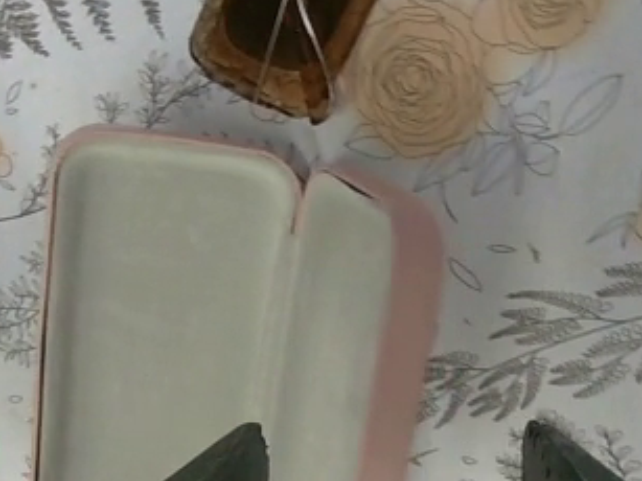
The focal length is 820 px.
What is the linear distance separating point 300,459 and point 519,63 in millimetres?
133

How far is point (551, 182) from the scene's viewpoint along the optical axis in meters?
0.226

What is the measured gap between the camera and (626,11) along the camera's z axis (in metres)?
0.213

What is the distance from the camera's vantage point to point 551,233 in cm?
22.8

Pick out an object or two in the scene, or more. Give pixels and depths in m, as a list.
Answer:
- pink case (159,325): 0.271 m

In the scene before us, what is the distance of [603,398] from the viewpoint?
228mm

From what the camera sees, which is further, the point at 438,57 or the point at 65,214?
the point at 65,214

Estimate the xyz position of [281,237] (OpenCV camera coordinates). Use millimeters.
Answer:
(-12, 0, 260)

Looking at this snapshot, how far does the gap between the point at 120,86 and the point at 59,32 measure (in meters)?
0.027

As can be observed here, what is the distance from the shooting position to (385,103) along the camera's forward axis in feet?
0.792

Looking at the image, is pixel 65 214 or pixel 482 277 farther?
pixel 65 214

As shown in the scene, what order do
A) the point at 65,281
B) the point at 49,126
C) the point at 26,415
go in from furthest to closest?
the point at 26,415
the point at 49,126
the point at 65,281

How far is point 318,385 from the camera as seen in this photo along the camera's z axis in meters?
0.246

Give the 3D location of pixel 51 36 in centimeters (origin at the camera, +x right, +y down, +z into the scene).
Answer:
(-8.6, -6.4, 28.1)

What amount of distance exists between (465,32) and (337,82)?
0.040 meters

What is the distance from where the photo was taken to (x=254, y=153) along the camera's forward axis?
0.257 meters

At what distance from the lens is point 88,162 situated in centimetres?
26.6

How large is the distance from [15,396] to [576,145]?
220 millimetres
